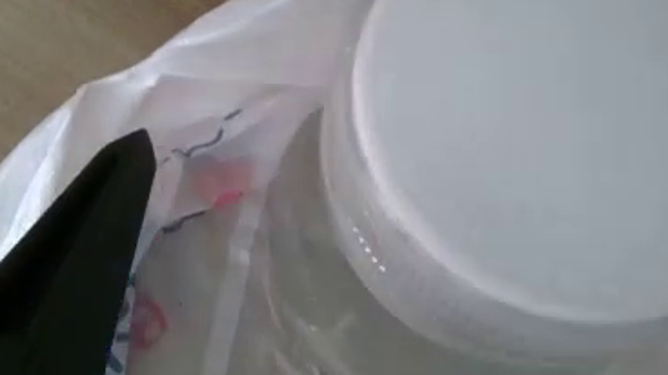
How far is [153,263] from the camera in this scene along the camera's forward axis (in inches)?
8.97

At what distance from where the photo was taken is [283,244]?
9.05 inches

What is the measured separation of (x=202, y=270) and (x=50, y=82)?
4.31 inches

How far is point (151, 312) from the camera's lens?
0.223 meters

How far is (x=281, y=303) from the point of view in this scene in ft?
0.737

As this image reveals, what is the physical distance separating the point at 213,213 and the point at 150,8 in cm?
10.3

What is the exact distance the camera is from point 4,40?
10.35 inches

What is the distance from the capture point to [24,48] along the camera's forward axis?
0.262 m

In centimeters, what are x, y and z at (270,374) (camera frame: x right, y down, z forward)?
(-2.3, 6.8, 21.8)

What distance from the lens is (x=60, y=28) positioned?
0.265 meters

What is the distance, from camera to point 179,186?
0.727 ft

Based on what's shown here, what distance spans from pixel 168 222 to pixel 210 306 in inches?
1.40

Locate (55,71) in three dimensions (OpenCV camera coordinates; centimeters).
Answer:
(-12.1, -5.1, 25.8)

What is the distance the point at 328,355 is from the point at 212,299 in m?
0.049

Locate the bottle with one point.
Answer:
[568,124]
